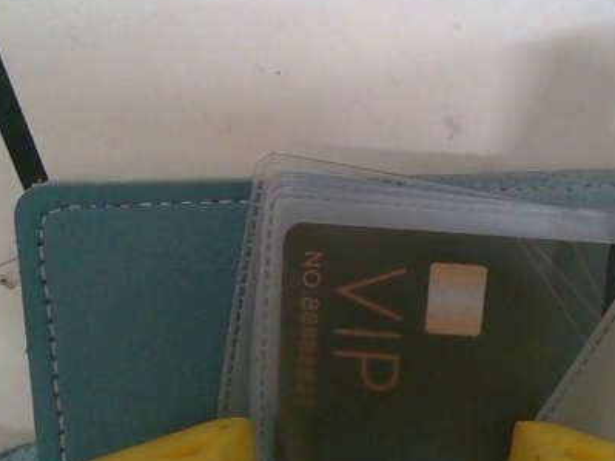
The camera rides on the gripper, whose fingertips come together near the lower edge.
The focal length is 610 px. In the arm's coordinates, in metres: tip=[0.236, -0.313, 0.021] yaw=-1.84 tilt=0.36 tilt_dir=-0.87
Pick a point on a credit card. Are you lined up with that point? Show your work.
Credit card: at (395, 363)
Where the gripper would land: (383, 444)
Error right in the image: about 0.002 m
Error up in the image: about 0.014 m
Image right, in the arm's axes = (cos(yaw), sin(yaw)) = (cos(-1.84), sin(-1.84)) = (-0.266, -0.964)
Image up, in the arm's axes = (-sin(yaw), cos(yaw)) = (0.964, -0.266)
Move = error right * image right + error up * image up = 0.002 * (-0.266, -0.964) + 0.014 * (0.964, -0.266) = (0.013, -0.006) m
Target = tip + move = (0.236, -0.313) + (0.013, -0.006) = (0.249, -0.319) m
Distance to move = sqrt(0.013^2 + (-0.006)^2) = 0.014 m
Lined up (within 0.02 m)? 0.014 < 0.02, so yes
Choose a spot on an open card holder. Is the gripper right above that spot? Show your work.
Open card holder: at (133, 316)
Where the gripper would land: (383, 444)
Error right in the image: about -0.037 m
Error up in the image: about 0.021 m
Image right, in the arm's axes = (cos(yaw), sin(yaw)) = (cos(-1.84), sin(-1.84)) = (-0.266, -0.964)
Image up, in the arm's axes = (-sin(yaw), cos(yaw)) = (0.964, -0.266)
Move = error right * image right + error up * image up = -0.037 * (-0.266, -0.964) + 0.021 * (0.964, -0.266) = (0.030, 0.030) m
Target = tip + move = (0.236, -0.313) + (0.030, 0.030) = (0.266, -0.283) m
Distance to move = sqrt(0.030^2 + 0.030^2) = 0.042 m
Lined up (within 0.02 m)? 0.042 >= 0.02, so no
